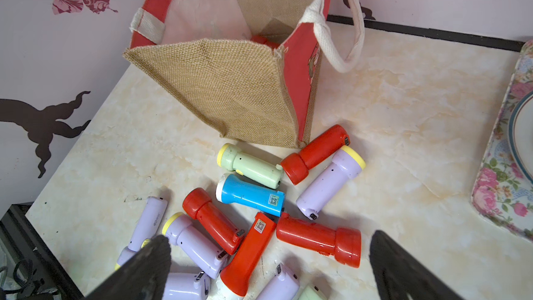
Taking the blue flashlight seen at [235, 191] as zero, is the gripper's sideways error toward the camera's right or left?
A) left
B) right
B

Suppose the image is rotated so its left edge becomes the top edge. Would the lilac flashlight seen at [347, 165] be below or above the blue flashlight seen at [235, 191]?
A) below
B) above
A

